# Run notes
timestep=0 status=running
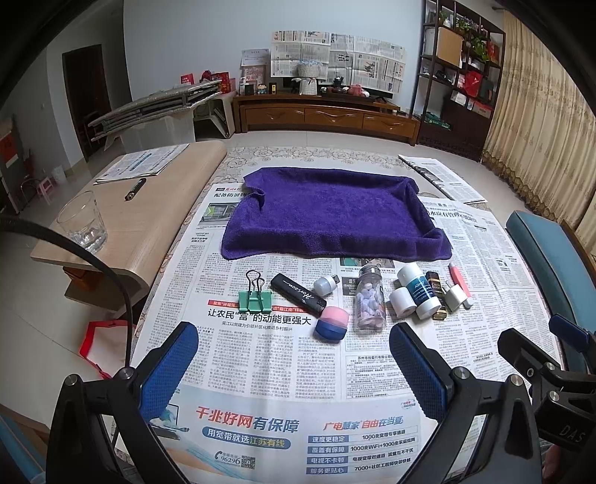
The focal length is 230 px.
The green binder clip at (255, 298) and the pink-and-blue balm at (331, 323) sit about 0.100 metres from each other.
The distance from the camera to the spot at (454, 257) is 0.348 metres.
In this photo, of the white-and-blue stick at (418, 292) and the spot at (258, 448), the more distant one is the white-and-blue stick at (418, 292).
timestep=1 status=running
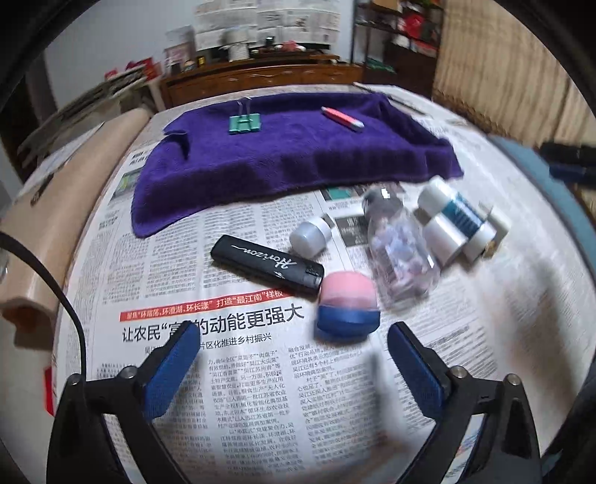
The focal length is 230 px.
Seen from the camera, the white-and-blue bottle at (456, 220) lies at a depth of 0.149 metres.
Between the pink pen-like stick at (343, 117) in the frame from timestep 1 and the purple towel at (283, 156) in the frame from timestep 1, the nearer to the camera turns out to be the purple towel.
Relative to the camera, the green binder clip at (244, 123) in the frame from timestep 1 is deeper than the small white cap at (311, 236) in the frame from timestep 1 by 0.119 metres.
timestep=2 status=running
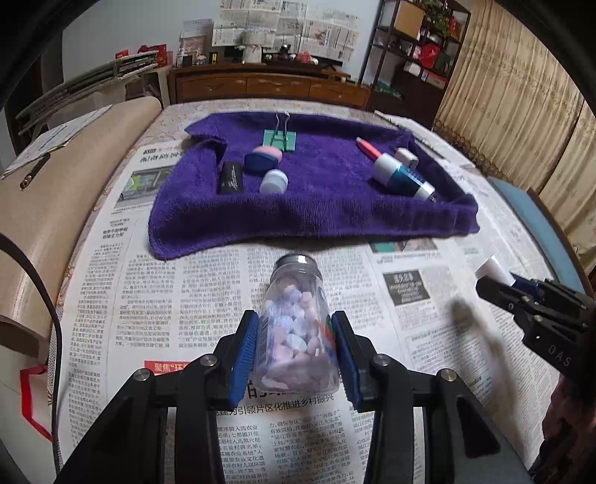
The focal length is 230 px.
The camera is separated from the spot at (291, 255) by 0.128 metres.
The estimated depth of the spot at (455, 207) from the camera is 0.204 metres.
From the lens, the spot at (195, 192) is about 0.153 metres away.
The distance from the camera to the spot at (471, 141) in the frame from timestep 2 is 1.752 metres.
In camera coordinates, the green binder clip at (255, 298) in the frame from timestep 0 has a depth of 0.284 metres.
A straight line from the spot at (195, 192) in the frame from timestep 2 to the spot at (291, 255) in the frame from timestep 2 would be 0.089 metres long.
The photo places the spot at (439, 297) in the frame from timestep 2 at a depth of 0.173 metres.
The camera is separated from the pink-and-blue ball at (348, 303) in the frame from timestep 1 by 0.120 metres.
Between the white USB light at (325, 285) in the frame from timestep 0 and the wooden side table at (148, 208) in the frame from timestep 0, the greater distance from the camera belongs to the wooden side table.
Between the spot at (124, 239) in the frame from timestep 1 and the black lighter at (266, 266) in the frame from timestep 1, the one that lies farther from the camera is the spot at (124, 239) in the frame from timestep 1.
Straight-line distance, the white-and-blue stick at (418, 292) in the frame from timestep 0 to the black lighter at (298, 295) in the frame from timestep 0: 0.159 metres.
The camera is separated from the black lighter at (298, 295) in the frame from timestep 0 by 0.285 metres.
